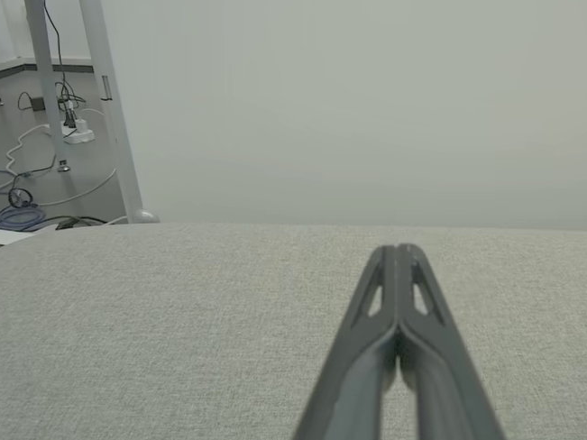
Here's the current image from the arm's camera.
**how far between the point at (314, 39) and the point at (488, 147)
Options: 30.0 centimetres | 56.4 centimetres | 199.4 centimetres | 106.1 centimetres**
30.0 centimetres

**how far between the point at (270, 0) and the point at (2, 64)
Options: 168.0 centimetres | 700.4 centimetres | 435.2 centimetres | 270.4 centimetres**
270.4 centimetres

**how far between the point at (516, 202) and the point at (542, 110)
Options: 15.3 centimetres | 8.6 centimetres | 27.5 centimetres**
15.3 centimetres

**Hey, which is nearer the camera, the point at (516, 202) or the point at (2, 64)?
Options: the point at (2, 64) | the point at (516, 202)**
the point at (516, 202)

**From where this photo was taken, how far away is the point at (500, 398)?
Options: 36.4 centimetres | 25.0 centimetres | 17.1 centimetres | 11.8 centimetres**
25.0 centimetres

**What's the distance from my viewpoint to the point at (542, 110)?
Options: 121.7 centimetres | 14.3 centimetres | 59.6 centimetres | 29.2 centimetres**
59.6 centimetres

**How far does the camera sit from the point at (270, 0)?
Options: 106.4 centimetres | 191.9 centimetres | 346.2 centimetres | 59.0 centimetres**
59.0 centimetres

